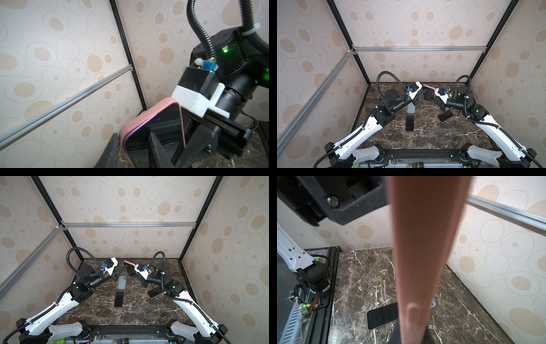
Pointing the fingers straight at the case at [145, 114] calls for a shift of 1.4 cm right and 1.9 cm up.
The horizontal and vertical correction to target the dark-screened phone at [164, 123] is 3.5 cm right and 0.7 cm up.
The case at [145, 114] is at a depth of 9.5 cm.
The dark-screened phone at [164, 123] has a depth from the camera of 10.1 cm.
